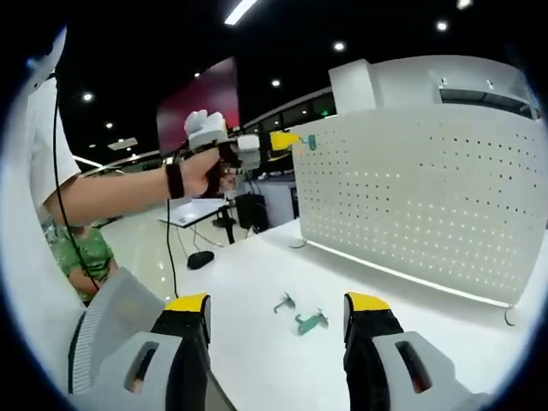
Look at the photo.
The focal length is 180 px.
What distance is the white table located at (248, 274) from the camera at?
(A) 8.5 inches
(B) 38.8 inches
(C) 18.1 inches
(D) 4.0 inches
C
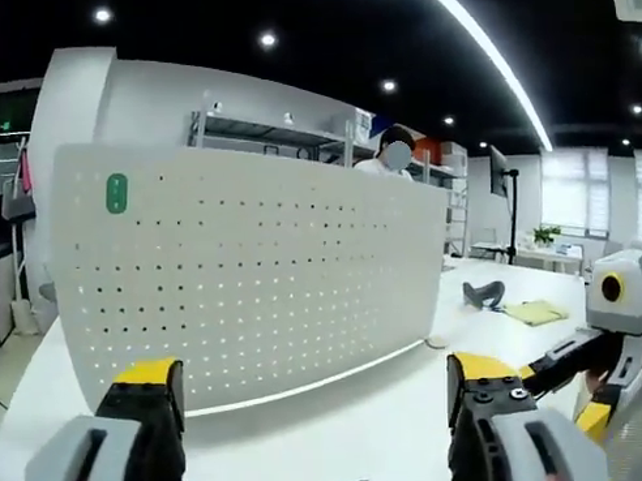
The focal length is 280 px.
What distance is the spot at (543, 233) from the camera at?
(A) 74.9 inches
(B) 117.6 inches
B
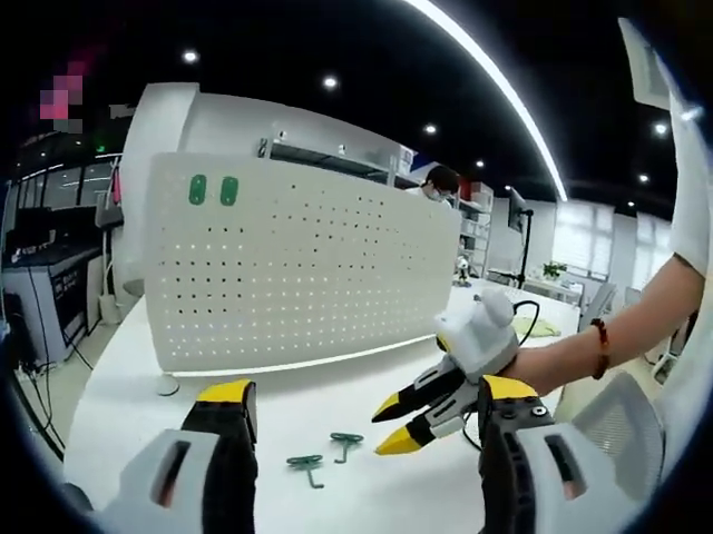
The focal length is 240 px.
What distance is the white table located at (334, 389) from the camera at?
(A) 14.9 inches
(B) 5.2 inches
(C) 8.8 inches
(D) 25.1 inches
A
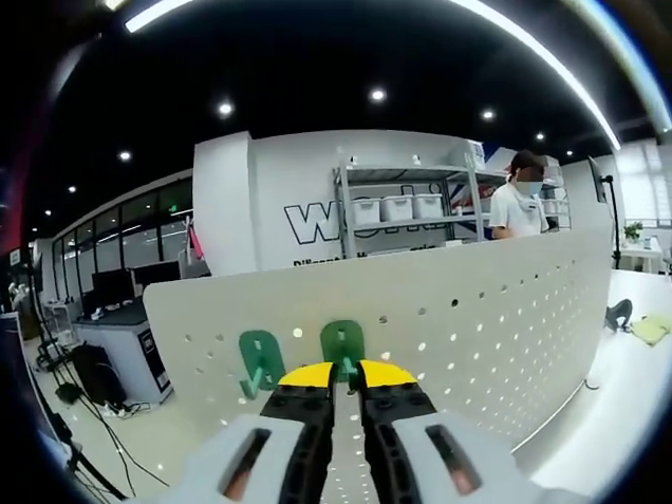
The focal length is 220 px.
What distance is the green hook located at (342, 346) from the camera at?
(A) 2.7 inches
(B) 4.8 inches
B
